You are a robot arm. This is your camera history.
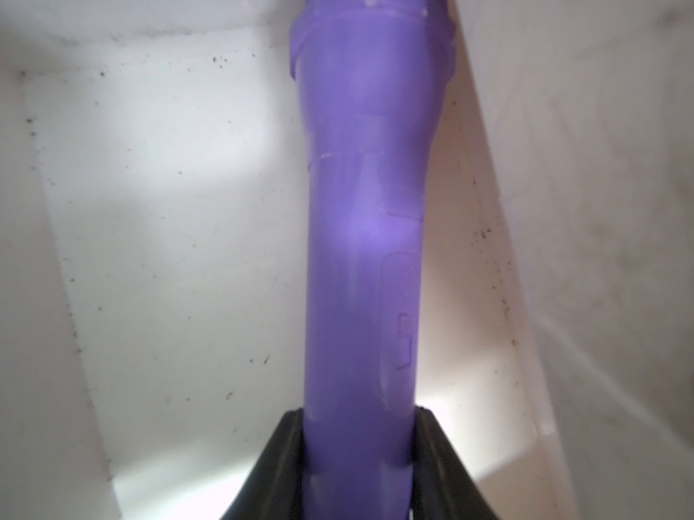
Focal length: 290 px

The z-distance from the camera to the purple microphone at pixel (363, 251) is 0.07 m.
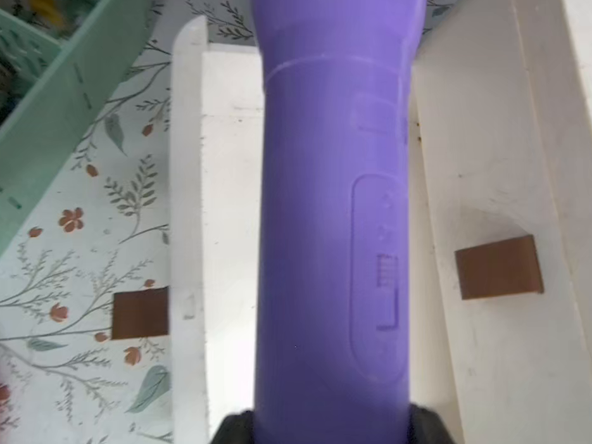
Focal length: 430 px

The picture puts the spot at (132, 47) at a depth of 0.33 m.
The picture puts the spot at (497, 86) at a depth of 0.16 m.
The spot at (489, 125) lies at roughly 0.17 m from the camera.
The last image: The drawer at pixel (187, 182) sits 0.20 m from the camera.
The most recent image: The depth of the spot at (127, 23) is 0.31 m.
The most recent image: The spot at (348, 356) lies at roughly 0.07 m from the camera.
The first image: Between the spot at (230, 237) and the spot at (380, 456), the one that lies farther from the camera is the spot at (230, 237).
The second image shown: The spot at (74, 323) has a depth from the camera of 0.31 m.
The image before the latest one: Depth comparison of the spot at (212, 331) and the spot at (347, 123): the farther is the spot at (212, 331).
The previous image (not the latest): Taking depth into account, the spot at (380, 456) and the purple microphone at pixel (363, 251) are 0.05 m apart.
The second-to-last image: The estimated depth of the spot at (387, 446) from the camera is 0.07 m.
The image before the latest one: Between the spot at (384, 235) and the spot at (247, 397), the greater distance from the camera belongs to the spot at (247, 397).
